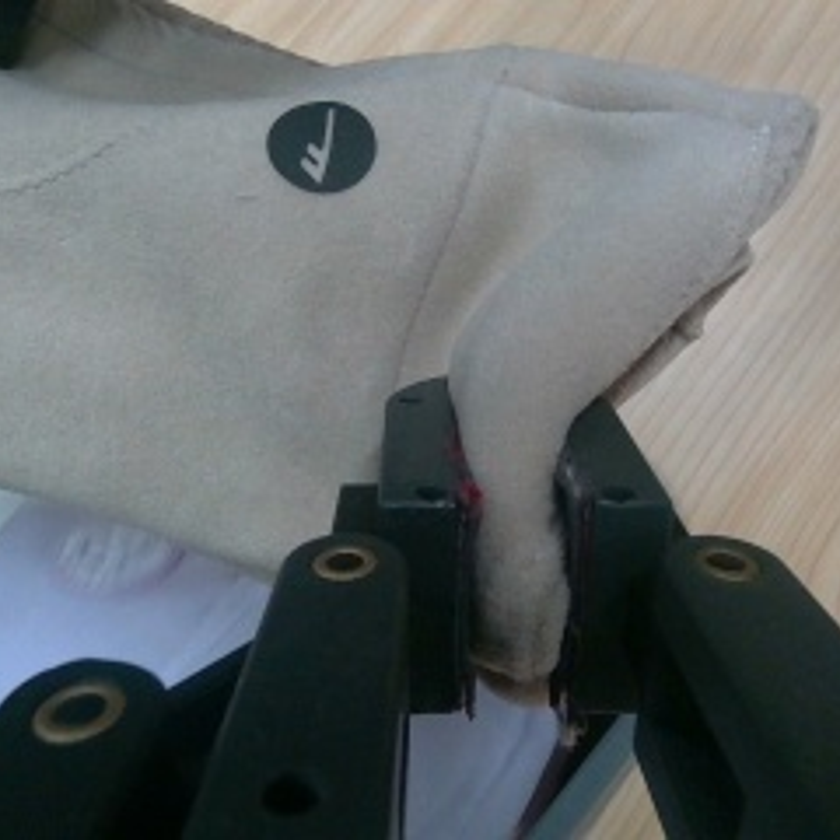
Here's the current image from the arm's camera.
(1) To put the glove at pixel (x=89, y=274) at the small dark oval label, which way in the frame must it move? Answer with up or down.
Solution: Up.
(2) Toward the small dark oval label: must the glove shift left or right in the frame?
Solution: Right.
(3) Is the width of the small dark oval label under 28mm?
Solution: Yes.
